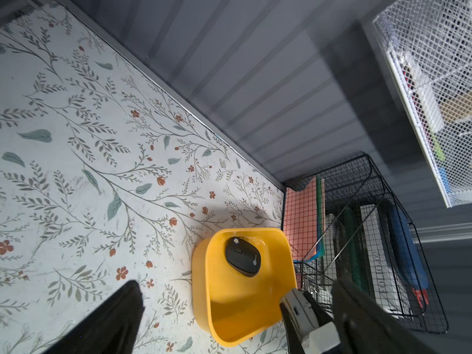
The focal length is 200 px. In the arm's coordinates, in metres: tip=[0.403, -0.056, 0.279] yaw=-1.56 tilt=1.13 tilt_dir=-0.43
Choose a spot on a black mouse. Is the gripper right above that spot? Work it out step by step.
Black mouse: pixel (242, 253)
Where the gripper would land: (107, 290)
Gap right in the picture ≈ 0.228 m
Gap up in the picture ≈ 0.062 m
Picture right, in the arm's axes = (cos(yaw), sin(yaw)) = (cos(-1.56), sin(-1.56)) = (0.011, -1.000)
Picture up, in the arm's axes = (-sin(yaw), cos(yaw)) = (1.000, 0.011)
Move = gap right × picture right + gap up × picture up = 0.228 × (0.011, -1.000) + 0.062 × (1.000, 0.011) = (0.065, -0.227) m
New position = tip + move = (0.403, -0.056) + (0.065, -0.227) = (0.468, -0.283) m
Distance to move = √(0.065² + (-0.227)²) = 0.236 m
Lined up (within 0.02 m)? 0.236 ≥ 0.02, so no
